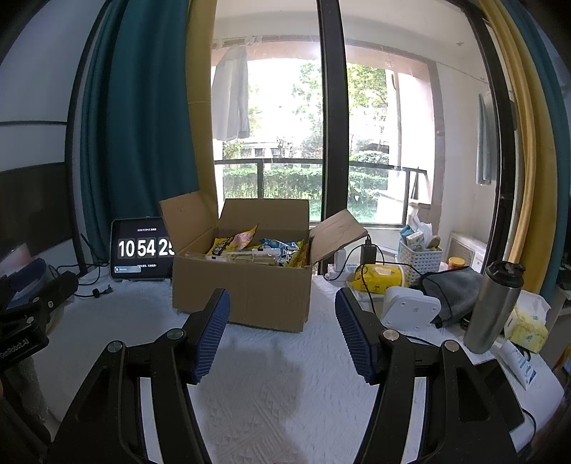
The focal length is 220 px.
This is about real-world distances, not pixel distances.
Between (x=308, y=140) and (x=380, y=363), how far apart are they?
205.7 cm

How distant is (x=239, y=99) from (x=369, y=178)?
146.2 centimetres

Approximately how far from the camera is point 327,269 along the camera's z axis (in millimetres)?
636

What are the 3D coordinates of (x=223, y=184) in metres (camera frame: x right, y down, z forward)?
(-0.585, -0.489, 2.099)

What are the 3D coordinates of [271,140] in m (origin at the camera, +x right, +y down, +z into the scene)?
(-0.099, -0.873, 1.921)

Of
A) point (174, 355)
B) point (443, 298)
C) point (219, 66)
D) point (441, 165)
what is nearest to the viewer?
point (174, 355)

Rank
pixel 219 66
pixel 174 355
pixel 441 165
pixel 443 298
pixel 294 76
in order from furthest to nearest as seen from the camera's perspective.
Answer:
pixel 441 165, pixel 294 76, pixel 219 66, pixel 443 298, pixel 174 355

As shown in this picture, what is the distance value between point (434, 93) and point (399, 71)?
0.43 metres

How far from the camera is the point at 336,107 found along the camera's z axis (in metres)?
0.56

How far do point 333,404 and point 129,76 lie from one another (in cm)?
91.2

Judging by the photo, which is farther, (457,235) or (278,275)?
(457,235)

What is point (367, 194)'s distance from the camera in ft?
6.87

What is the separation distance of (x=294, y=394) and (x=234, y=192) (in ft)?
6.66

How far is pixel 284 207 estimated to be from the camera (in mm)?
641

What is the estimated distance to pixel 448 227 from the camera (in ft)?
6.05

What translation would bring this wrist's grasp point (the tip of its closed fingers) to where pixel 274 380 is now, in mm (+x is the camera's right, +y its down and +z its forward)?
(-13, 182, 148)

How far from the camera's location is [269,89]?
1.57m

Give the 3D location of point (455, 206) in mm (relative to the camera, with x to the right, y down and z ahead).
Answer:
(1800, -282, 1762)

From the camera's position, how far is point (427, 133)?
5.626ft

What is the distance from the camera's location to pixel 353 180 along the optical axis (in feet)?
6.79

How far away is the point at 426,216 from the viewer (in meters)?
1.90

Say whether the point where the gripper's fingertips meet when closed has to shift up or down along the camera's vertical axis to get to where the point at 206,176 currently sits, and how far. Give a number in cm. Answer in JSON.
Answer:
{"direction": "up", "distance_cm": 19.4}

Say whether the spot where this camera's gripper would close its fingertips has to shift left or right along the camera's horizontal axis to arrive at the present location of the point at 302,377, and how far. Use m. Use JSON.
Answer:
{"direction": "right", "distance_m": 0.029}

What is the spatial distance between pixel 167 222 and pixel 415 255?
22.04 inches

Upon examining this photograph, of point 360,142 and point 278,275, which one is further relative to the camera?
point 360,142

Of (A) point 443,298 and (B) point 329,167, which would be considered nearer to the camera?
(A) point 443,298

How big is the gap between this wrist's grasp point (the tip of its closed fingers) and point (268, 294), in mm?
257
